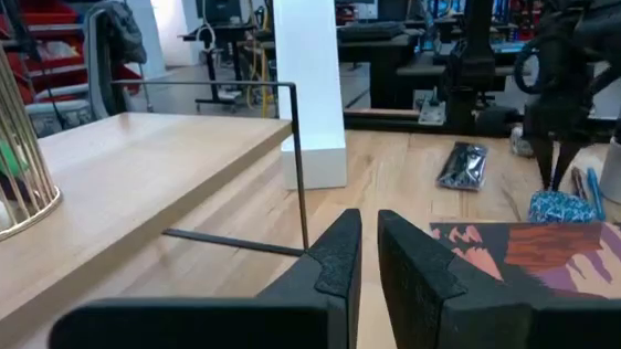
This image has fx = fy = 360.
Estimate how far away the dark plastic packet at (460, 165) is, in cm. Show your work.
Actual span ≈ 5.7 cm
Opposite edges: (445, 164), (483, 168)
Span in the image = √((483 - 445)² + (168 - 164)²) = 38 px
Depth = focal length · actual span / span in the image = 360 · 5.7 / 38 = 54.0 cm
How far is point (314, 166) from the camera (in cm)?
51.7
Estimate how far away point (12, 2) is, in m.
2.174
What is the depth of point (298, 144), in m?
0.331
